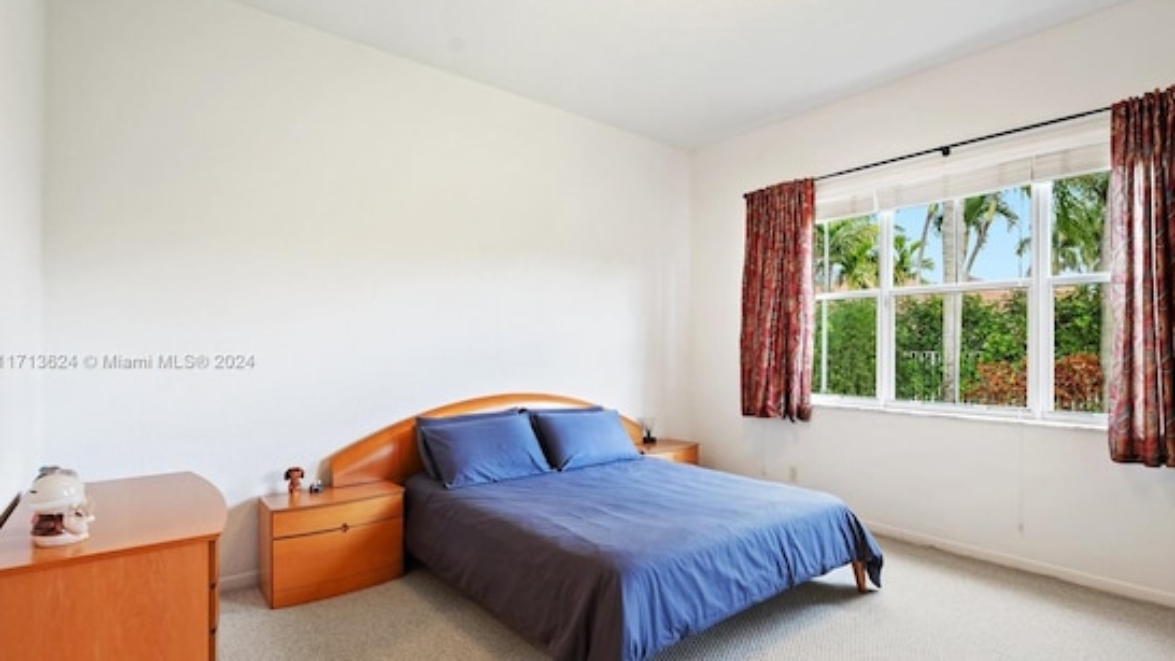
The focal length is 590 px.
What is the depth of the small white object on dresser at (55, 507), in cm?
152.5
